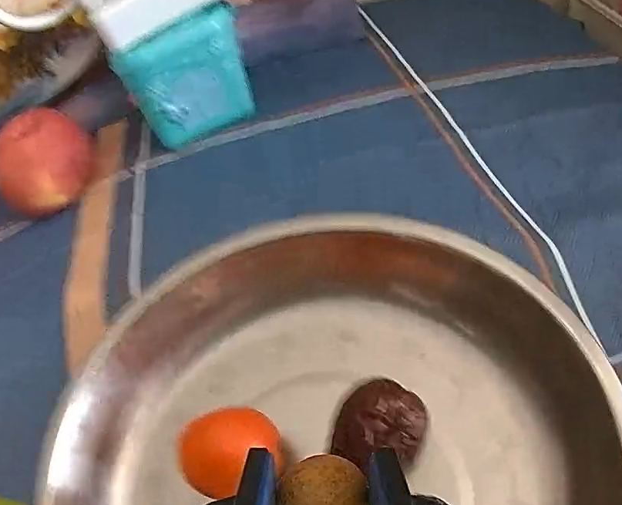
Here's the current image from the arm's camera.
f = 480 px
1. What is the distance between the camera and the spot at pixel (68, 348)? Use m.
around 0.225 m
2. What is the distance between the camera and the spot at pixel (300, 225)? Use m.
around 0.208 m
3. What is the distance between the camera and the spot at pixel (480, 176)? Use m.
around 0.248 m
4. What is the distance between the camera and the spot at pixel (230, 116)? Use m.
around 0.314 m
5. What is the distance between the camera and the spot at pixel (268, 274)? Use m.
around 0.210 m
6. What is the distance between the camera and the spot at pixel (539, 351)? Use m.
around 0.164 m
